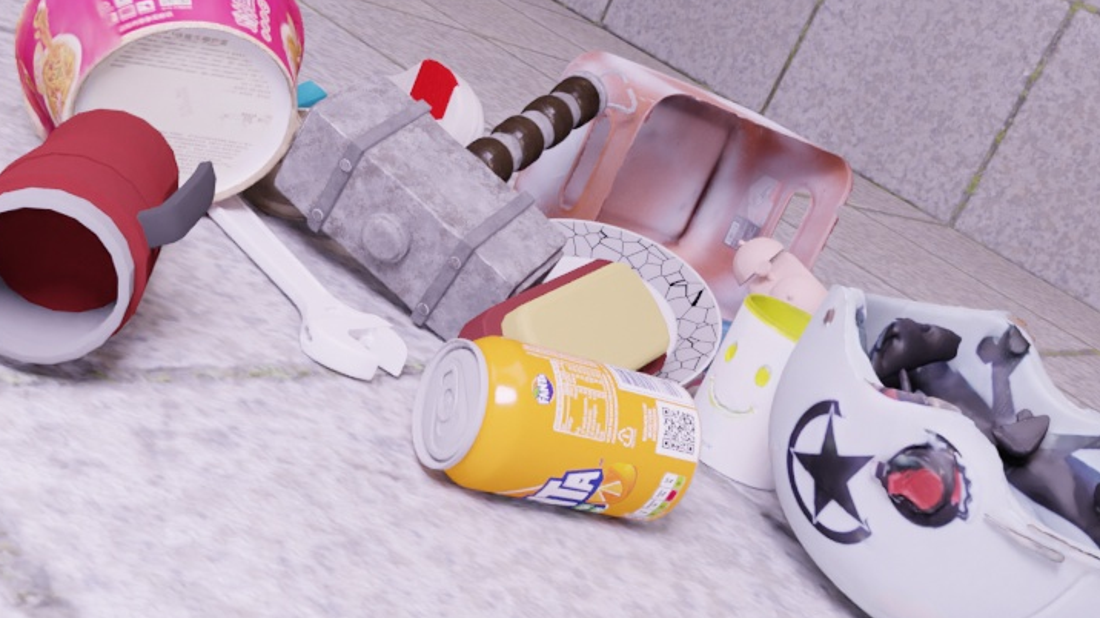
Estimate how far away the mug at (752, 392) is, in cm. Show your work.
Edges: (768, 295), (727, 478)
Physical span ≈ 12.5 cm
Span in pixels = √((768 - 727)² + (478 - 295)²) = 188 px
Focal length ≈ 1410 px
Distance = focal length · physical span / span in pixels = 1410 · 12.5 / 188 = 93.8 cm
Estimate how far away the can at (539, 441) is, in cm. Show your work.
Edges: (416, 391), (698, 463)
Physical span ≈ 15.3 cm
Span in pixels = √((698 - 416)² + (463 - 391)²) = 291 px
Distance = focal length · physical span / span in pixels = 1410 · 15.3 / 291 = 74.1 cm
